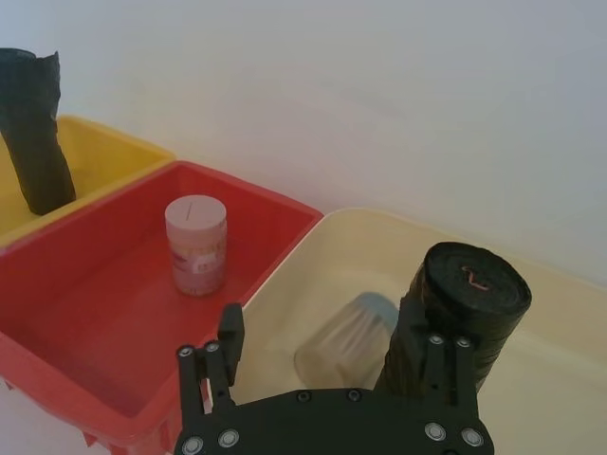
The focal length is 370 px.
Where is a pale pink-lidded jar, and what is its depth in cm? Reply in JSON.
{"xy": [196, 227], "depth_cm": 29.0}
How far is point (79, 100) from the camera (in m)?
0.519
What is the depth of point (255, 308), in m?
0.252
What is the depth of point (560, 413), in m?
0.294
